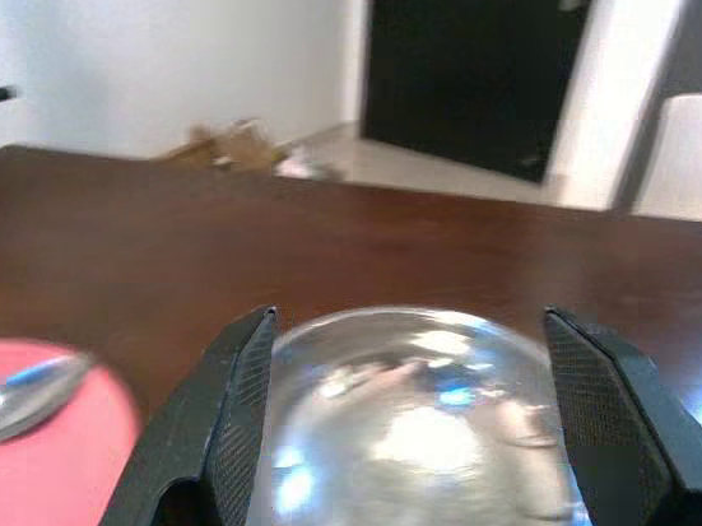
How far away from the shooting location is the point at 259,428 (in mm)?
88

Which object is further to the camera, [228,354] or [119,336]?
[119,336]

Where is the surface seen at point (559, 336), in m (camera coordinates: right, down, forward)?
(0.041, 0.015, 0.101)

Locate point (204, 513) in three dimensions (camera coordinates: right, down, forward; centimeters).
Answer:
(-1.9, 3.2, 6.7)

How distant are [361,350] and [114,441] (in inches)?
5.10

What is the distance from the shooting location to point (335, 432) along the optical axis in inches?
9.30

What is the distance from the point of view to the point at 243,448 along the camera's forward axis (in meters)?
0.080

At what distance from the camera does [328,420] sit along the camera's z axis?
9.43 inches

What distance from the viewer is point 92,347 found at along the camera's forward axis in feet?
1.094

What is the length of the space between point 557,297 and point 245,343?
39.0cm

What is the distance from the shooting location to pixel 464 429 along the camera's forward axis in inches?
9.49

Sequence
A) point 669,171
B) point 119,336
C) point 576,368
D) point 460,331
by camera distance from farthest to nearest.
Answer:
point 669,171 → point 119,336 → point 460,331 → point 576,368

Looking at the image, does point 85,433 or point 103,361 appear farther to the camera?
point 103,361

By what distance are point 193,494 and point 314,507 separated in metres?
0.155

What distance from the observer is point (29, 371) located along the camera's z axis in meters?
0.294

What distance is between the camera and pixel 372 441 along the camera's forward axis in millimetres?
236

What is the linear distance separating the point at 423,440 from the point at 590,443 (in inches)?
6.35

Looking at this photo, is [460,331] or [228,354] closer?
[228,354]

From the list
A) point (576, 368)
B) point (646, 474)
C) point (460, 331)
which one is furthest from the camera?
point (460, 331)

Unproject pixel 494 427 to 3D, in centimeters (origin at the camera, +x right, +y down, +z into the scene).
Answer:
(6.7, 7.6, 24.0)

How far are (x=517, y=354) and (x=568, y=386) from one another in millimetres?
173

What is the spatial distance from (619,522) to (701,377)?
0.341 metres

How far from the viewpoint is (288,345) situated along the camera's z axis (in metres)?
0.246
